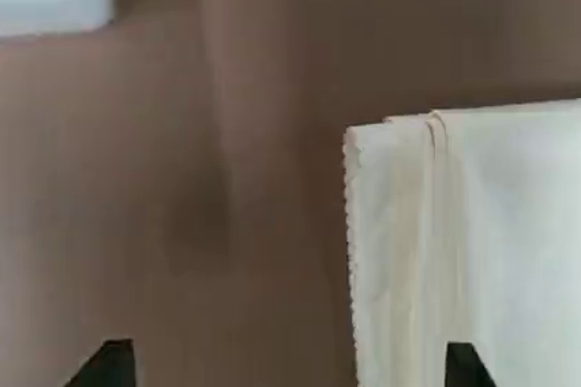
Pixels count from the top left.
**How deep is the cloth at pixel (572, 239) relative to the fingertips, in the gripper's pointing direction? Use a full sentence.**
The gripper's remaining advance to be level with the cloth is 11.9 centimetres.

**Tell me which way, left or right, the TCP should go for the cloth. Use a full sentence.**
To reach the cloth, the hand has to go right.

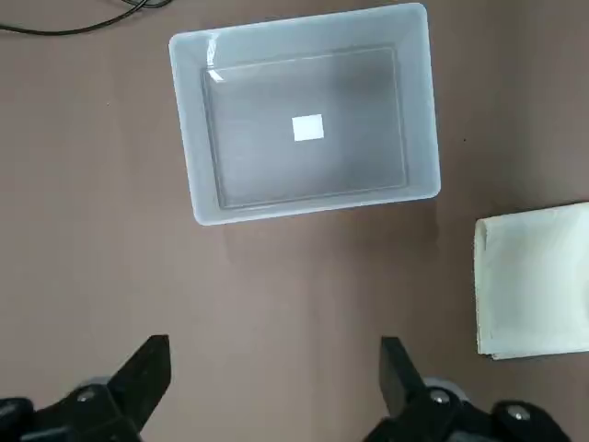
**How deep is the small white label at pixel (307, 128) relative to the fingertips, in the gripper's pointing direction? Use a full sentence.**
The gripper's remaining advance to be level with the small white label at pixel (307, 128) is 42.1 centimetres.

**Tell me which way, left or right, the TCP should go for the small white label at pixel (307, 128). Use a full sentence.**
To reach the small white label at pixel (307, 128), the hand has to go right.

